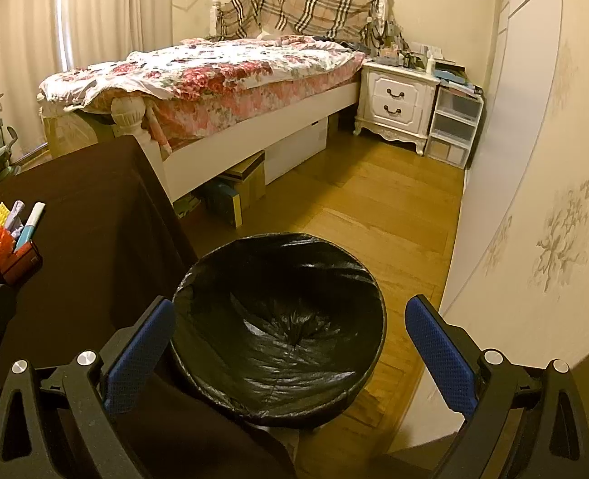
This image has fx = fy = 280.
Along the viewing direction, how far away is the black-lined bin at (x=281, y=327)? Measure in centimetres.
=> About 42.3 cm
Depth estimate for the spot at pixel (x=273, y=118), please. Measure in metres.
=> About 1.105 m
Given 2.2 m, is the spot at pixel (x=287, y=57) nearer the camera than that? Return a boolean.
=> True
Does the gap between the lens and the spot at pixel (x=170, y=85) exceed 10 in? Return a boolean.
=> True
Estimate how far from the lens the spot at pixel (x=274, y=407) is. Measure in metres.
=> About 0.251 m
